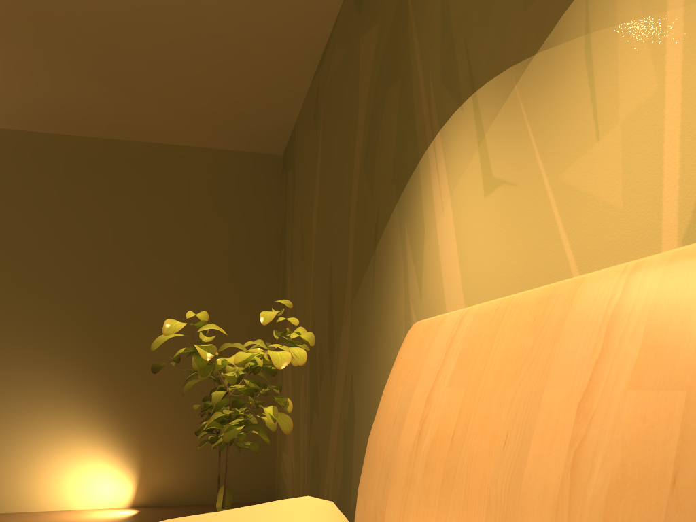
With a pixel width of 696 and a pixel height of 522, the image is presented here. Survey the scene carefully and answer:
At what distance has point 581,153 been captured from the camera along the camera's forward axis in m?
0.92

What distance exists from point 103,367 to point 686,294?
3.82m

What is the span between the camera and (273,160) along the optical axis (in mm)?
4399

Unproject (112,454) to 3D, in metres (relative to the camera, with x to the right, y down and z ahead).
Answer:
(-1.47, 1.21, 3.76)

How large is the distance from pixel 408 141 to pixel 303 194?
5.82ft

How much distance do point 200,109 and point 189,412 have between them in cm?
193

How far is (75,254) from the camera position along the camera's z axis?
394cm

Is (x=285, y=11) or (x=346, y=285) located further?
(x=285, y=11)

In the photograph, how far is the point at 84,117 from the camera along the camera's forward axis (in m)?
3.82

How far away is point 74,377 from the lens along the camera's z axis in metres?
3.79

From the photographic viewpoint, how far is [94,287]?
12.9 feet

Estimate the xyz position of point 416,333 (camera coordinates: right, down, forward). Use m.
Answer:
(0.15, 0.16, 1.35)

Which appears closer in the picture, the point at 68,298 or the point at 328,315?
the point at 328,315

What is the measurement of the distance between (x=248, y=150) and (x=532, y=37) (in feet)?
11.3

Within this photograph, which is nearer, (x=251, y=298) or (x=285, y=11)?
(x=285, y=11)

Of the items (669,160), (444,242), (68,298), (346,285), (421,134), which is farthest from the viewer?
(68,298)

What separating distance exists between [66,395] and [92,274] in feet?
2.56

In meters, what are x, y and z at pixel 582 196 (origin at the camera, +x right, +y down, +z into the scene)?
(0.35, -0.10, 0.91)

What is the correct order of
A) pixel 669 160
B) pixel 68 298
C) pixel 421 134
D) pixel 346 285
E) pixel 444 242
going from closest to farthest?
1. pixel 669 160
2. pixel 444 242
3. pixel 421 134
4. pixel 346 285
5. pixel 68 298

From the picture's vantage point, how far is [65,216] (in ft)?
13.0

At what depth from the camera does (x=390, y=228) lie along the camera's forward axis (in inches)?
71.7

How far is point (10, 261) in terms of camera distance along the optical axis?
3835mm

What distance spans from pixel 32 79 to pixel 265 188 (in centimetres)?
160
